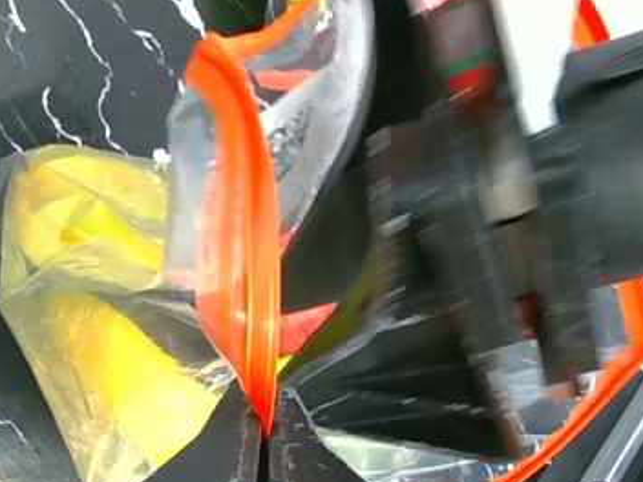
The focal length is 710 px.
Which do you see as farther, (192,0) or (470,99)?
(192,0)

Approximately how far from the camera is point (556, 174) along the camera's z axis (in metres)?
0.133

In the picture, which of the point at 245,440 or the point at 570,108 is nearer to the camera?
the point at 245,440

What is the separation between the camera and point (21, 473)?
278mm

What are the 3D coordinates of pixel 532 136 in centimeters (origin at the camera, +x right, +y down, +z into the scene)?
(3.9, -1.9, 13.6)

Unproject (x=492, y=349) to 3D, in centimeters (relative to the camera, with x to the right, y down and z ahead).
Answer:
(3.6, 2.4, 15.4)

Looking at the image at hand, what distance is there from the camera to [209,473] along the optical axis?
0.302ft

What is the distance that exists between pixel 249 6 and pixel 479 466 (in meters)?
0.310

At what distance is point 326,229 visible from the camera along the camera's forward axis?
21.9cm

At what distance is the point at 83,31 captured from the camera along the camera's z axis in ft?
1.207

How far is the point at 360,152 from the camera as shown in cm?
20.1

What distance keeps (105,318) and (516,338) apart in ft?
0.606

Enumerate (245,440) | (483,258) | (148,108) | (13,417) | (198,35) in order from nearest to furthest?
(245,440) → (483,258) → (13,417) → (148,108) → (198,35)

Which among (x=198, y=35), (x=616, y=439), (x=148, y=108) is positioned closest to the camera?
(x=148, y=108)

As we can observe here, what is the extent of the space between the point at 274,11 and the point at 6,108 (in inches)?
6.13

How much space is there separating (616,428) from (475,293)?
0.441m

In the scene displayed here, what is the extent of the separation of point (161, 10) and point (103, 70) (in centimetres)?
5.8

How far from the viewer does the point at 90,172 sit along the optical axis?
1.047ft

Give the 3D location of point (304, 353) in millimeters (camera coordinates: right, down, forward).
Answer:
(-5, 30, 191)

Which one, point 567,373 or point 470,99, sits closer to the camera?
point 470,99

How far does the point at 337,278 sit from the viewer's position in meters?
0.230

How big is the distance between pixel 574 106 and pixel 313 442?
9.6 centimetres

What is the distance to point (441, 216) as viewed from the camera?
0.131 m
